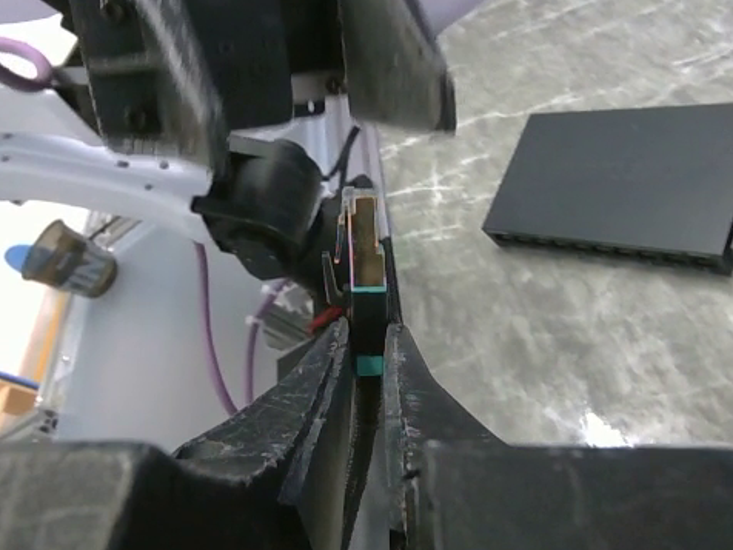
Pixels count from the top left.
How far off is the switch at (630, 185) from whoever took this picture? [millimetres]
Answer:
361 mm
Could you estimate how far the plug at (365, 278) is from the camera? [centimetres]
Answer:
14.2 cm
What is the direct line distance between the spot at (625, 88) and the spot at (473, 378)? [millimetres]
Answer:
237 mm
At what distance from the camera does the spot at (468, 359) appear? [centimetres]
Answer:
41.1 cm
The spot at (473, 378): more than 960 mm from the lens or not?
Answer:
no
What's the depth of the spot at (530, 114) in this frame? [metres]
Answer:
0.444 m
